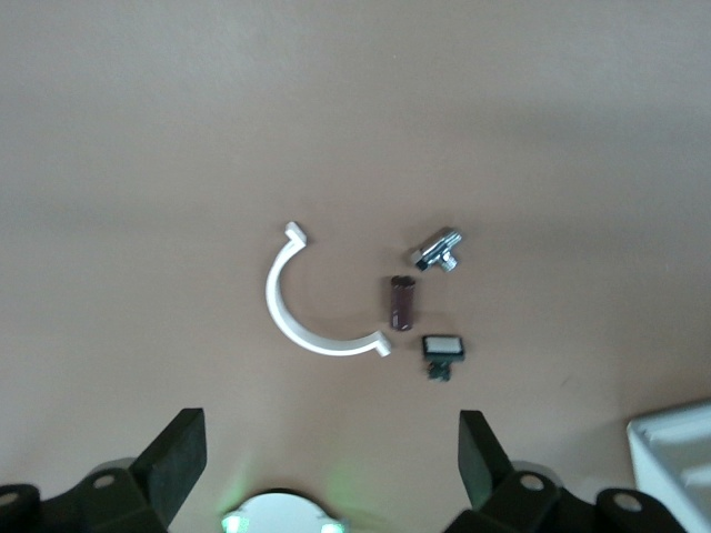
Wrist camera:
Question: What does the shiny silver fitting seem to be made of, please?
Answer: It looks like metal.

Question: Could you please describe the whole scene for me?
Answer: Several small objects lie on a plain beige-brown surface: a white curved piece, a shiny silver fitting, a dark brown cylinder and a black piece with a pale rectangular top. Black gripper fingers reach in from the bottom corners, with a white rounded object with greenish lights between them. Part of a white tray or box is visible at the lower right.

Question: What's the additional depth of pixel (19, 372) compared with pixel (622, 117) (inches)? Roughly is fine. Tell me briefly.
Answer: Around 7 in deeper.

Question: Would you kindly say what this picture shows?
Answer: It shows a robot gripper's view of a few small hardware-like parts on a plain beige-brown surface, with part of a white container at the side.

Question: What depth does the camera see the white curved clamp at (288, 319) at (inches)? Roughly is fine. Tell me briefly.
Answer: Estimated at 21 in.

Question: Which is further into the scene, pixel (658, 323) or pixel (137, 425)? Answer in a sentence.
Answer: It's pixel (137, 425).

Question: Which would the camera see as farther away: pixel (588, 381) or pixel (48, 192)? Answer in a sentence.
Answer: It's pixel (588, 381).

